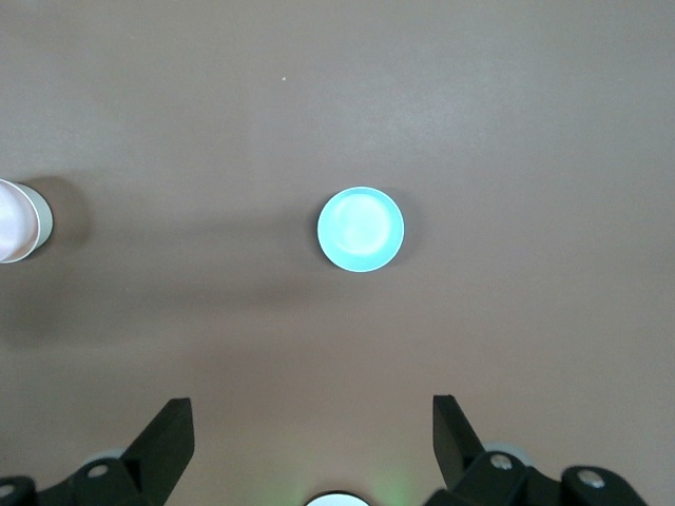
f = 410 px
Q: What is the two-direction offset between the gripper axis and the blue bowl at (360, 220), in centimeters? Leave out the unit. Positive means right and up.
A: [4.4, 5.8]
